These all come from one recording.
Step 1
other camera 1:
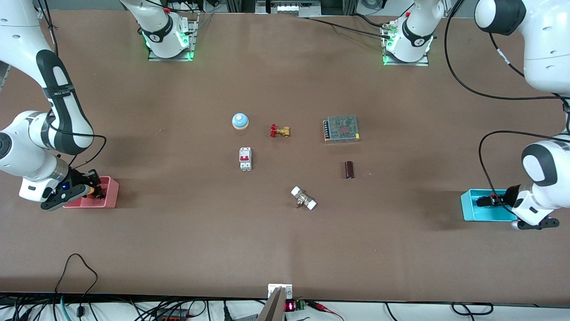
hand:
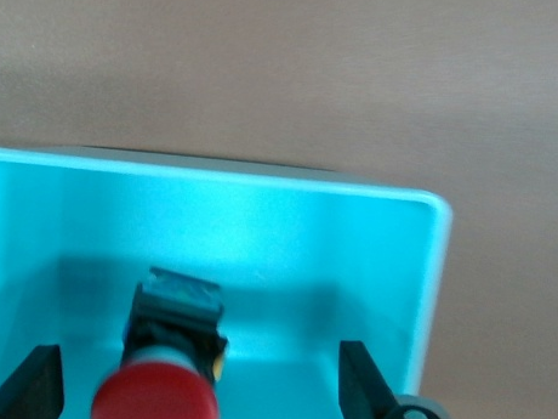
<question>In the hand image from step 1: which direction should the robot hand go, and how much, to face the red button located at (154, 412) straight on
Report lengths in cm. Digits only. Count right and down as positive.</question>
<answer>(-1.3, 0.5)</answer>
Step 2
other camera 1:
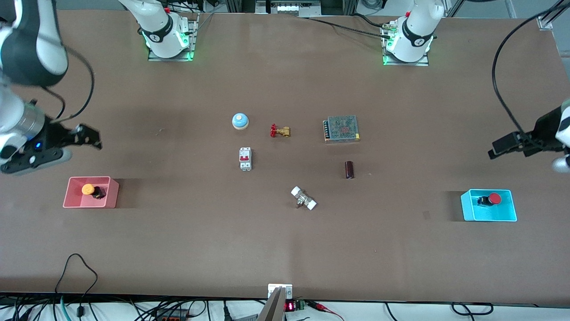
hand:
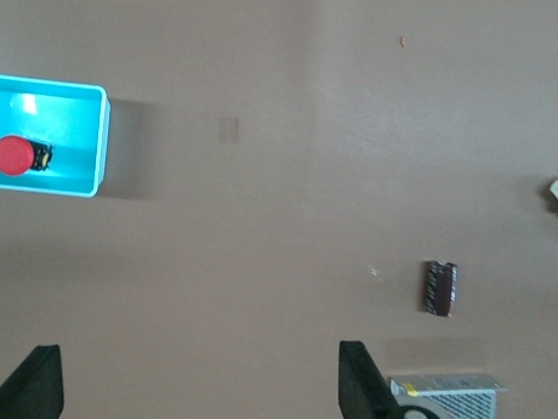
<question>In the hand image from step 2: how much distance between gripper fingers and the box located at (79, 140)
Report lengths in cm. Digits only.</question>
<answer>41.9</answer>
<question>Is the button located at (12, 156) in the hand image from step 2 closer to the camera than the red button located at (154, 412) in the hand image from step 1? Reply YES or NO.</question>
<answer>NO</answer>
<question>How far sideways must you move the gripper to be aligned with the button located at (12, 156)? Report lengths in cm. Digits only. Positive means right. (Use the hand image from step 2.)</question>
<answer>-20.2</answer>
